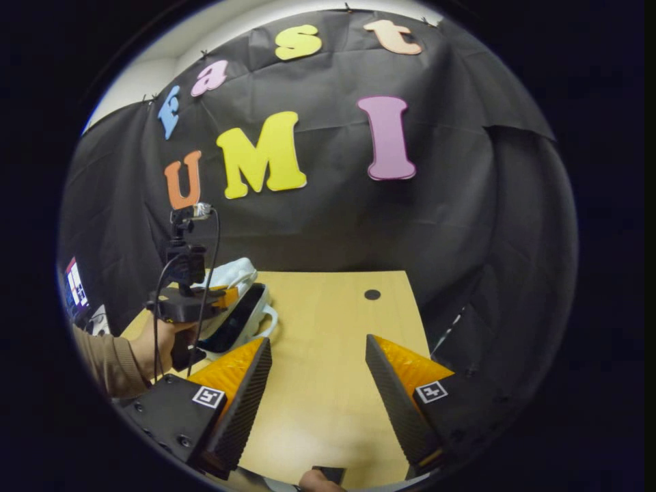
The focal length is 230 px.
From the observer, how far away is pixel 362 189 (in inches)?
28.78

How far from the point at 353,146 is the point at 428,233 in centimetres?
43.5

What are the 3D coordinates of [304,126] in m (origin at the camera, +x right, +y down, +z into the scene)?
(-0.071, -0.469, 0.668)

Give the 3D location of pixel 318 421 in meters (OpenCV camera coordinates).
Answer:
(-0.012, 0.406, 0.326)

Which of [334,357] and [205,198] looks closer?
[334,357]

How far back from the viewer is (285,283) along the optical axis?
33.94 inches

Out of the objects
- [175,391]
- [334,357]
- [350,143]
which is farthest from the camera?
[350,143]

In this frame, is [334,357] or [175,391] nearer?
[175,391]

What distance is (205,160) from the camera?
788mm

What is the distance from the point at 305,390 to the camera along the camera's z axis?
41.0 cm

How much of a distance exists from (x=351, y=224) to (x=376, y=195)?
147mm

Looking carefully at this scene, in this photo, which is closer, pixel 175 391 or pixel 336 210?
pixel 175 391

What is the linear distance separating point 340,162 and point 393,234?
1.117ft

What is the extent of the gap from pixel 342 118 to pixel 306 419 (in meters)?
0.950

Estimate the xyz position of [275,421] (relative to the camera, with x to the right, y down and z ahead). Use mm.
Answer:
(-106, 421, 324)

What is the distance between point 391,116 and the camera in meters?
0.611

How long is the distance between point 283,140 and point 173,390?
810mm

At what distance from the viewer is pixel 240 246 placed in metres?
0.902

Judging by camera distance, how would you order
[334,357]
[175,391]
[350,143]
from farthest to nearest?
[350,143], [334,357], [175,391]

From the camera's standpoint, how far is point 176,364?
0.243 metres

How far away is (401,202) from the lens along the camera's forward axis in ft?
2.431

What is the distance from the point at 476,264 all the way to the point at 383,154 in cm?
62.7

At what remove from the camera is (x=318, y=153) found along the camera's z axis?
70.0cm
